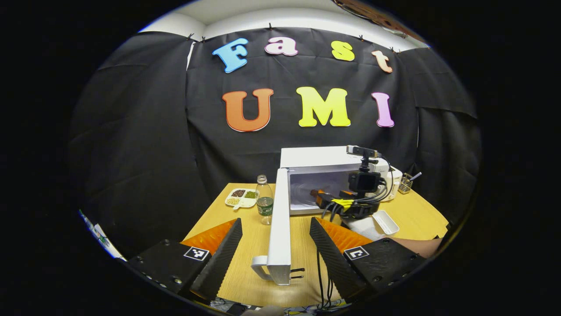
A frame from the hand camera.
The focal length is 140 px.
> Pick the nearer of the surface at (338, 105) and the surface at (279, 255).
surface at (279, 255)
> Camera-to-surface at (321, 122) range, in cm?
79.9
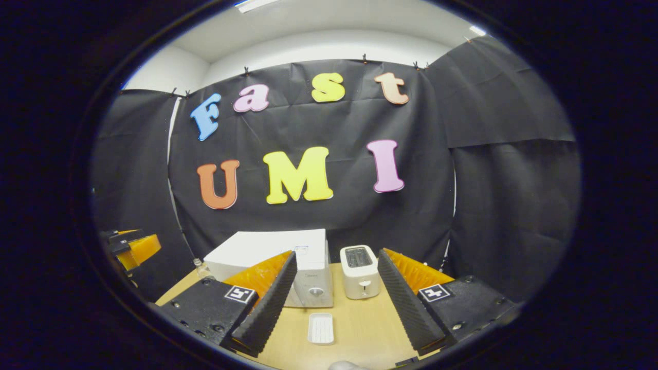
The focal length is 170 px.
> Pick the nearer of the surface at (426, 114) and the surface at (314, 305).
surface at (314, 305)
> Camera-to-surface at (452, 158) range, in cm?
79.1
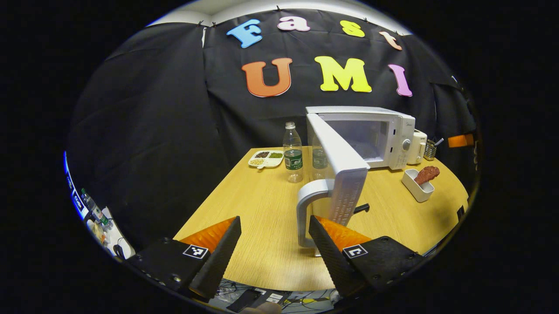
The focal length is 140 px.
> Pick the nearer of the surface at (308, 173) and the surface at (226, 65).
surface at (308, 173)
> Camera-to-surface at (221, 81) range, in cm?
68.0
